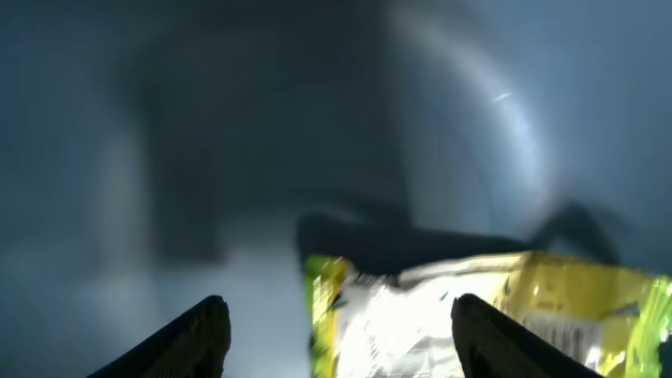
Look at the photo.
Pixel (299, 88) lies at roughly 10.8 centimeters from the camera.
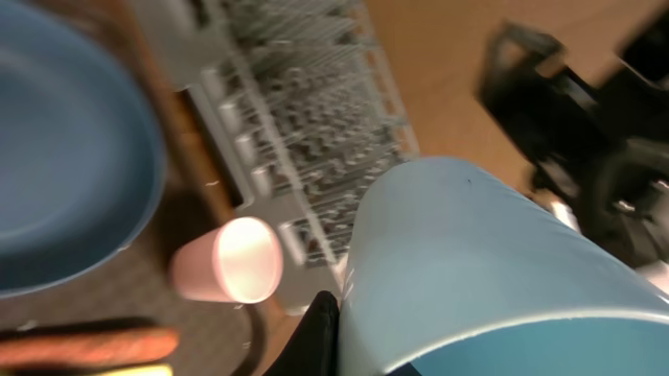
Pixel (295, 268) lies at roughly 41.2 centimeters from the camera.
